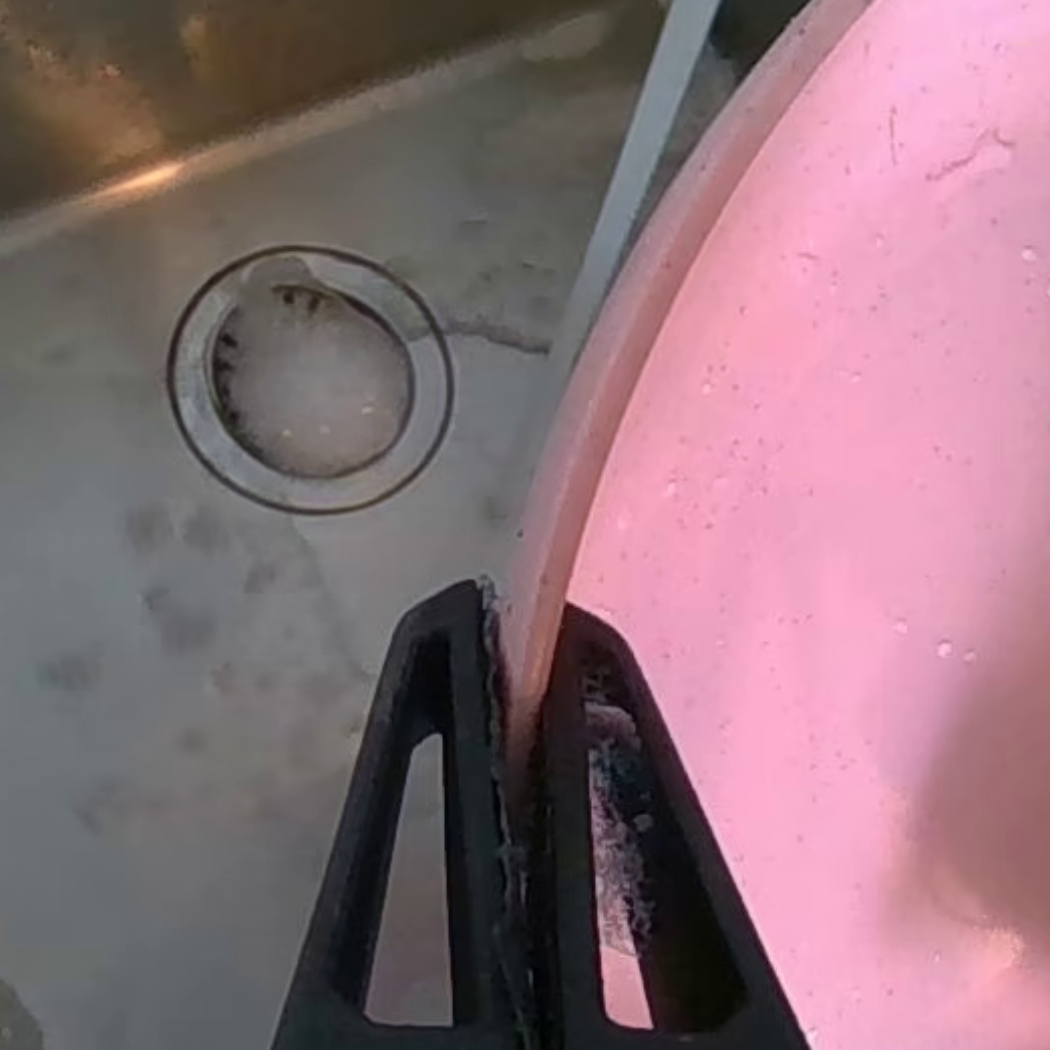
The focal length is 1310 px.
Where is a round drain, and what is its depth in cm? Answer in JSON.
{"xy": [312, 359], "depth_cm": 54.5}
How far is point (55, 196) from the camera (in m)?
0.531
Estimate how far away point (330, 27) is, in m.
0.527
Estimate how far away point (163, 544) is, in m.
0.517
